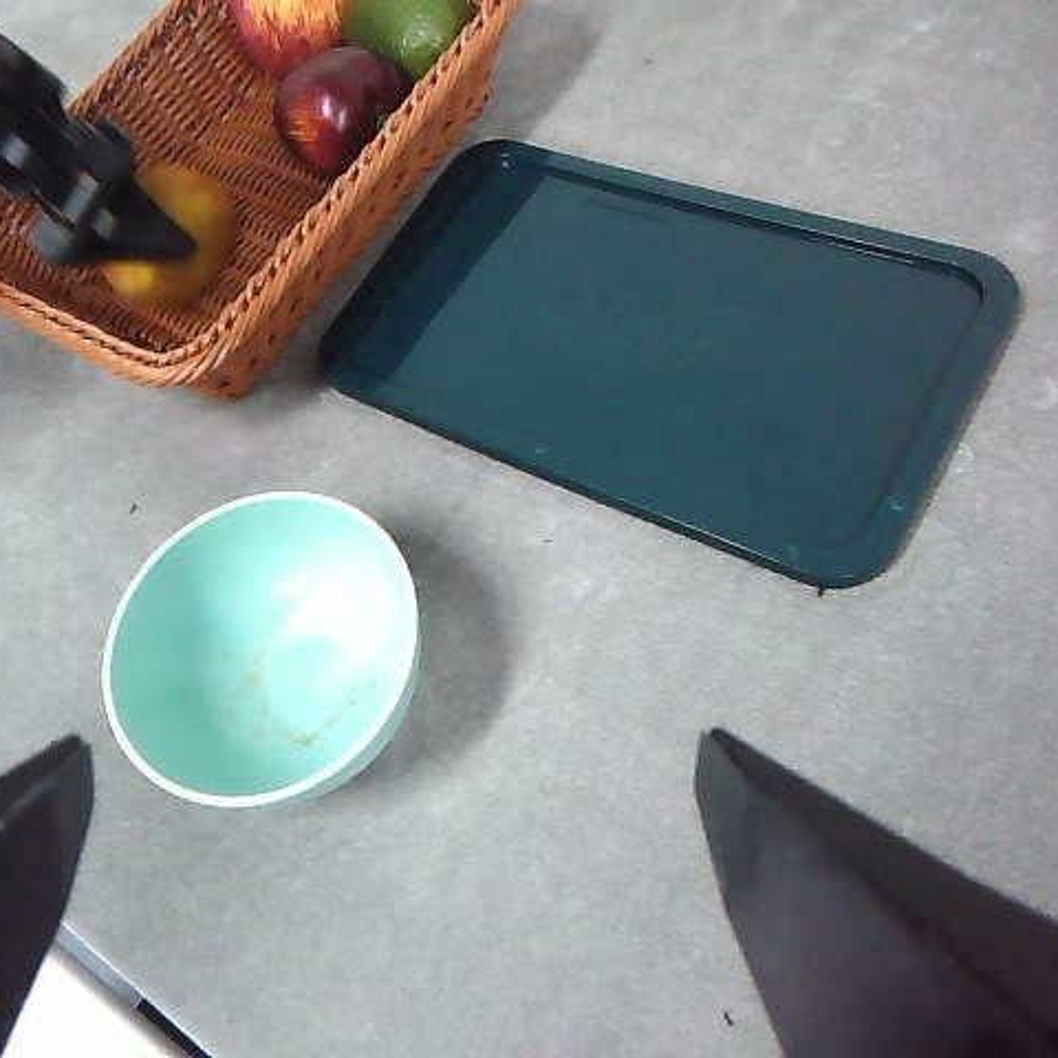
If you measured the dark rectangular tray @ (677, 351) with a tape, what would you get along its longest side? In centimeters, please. 27.1 centimeters
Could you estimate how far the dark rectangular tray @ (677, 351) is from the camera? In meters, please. 0.427 meters
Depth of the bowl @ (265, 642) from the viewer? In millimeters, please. 412 millimeters
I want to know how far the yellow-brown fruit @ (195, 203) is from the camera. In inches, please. 19.3 inches
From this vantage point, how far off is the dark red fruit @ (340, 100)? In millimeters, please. 472 millimeters
